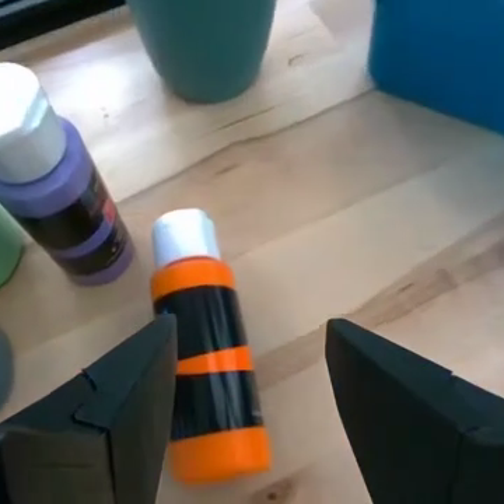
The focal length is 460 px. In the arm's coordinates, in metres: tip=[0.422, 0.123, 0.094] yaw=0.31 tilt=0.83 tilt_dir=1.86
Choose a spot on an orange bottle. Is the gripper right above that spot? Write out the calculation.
Orange bottle: at (207, 367)
Where the gripper would land: (239, 379)
Gap right in the image ~ -0.010 m
Gap up in the image ~ 0.003 m
Image right, in the arm's axes = (cos(yaw), sin(yaw)) = (cos(0.31), sin(0.31)) = (0.952, 0.305)
Image up, in the arm's axes = (-sin(yaw), cos(yaw)) = (-0.305, 0.952)
Move = gap right * image right + gap up * image up = -0.010 * (0.952, 0.305) + 0.003 * (-0.305, 0.952) = (-0.010, 0.000) m
Target = tip + move = (0.422, 0.123) + (-0.010, 0.000) = (0.412, 0.123) m
Distance to move = sqrt((-0.010)**2 + 0.000**2) = 0.010 m
Lined up (within 0.02 m)? 0.010 < 0.02, so yes
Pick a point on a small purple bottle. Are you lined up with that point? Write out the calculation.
Small purple bottle: at (46, 174)
Where the gripper would land: (239, 379)
Gap right in the image ~ -0.059 m
Gap up in the image ~ 0.049 m
Image right, in the arm's axes = (cos(yaw), sin(yaw)) = (cos(0.31), sin(0.31)) = (0.952, 0.305)
Image up, in the arm's axes = (-sin(yaw), cos(yaw)) = (-0.305, 0.952)
Move = gap right * image right + gap up * image up = -0.059 * (0.952, 0.305) + 0.049 * (-0.305, 0.952) = (-0.071, 0.029) m
Target = tip + move = (0.422, 0.123) + (-0.071, 0.029) = (0.351, 0.152) m
Distance to move = sqrt((-0.071)**2 + 0.029**2) = 0.077 m
Lined up (within 0.02 m)? 0.077 >= 0.02, so no
